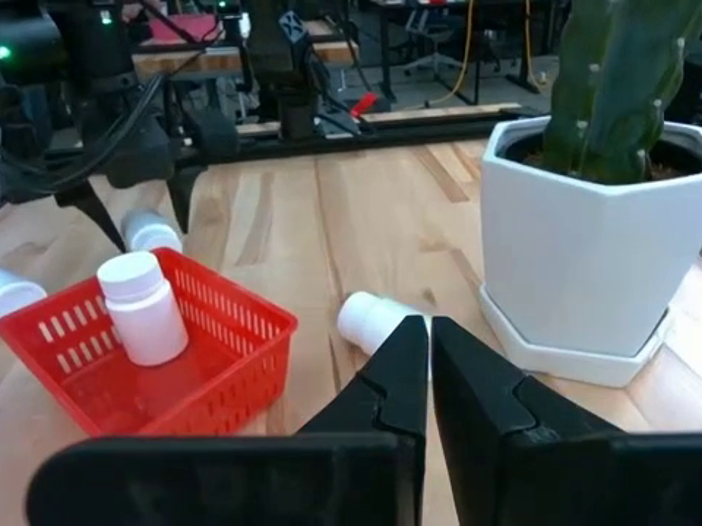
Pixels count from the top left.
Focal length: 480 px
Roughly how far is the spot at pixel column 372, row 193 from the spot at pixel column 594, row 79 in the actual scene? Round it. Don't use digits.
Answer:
fourteen inches
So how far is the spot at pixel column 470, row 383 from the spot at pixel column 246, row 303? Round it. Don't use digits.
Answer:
ten inches
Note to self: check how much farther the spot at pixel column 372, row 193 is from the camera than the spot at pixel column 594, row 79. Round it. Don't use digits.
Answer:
thirteen inches
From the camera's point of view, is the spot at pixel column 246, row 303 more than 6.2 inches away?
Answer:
yep
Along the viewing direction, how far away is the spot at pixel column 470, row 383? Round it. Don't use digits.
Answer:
three inches
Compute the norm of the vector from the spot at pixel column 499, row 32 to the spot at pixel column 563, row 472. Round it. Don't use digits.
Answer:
one hundred eighty-seven inches
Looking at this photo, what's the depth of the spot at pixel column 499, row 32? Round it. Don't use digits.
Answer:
one hundred sixty-two inches
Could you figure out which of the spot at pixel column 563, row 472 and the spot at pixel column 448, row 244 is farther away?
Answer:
the spot at pixel column 448, row 244
